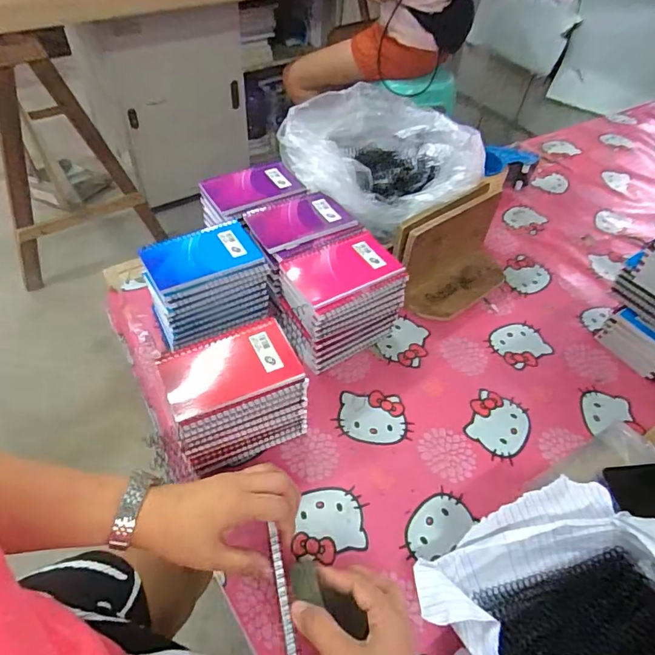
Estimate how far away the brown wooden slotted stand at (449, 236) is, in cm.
68.3
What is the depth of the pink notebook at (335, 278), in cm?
58.3
